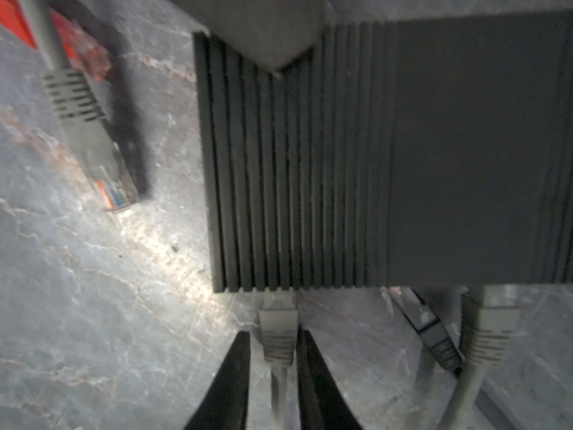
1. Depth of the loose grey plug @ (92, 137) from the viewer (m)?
0.075
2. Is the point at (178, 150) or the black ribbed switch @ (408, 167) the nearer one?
black ribbed switch @ (408, 167)
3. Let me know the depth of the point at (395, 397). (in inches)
4.4
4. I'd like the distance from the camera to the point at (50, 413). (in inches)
4.4
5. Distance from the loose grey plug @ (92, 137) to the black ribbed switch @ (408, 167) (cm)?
9.7
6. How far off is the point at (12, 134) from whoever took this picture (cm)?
8.6
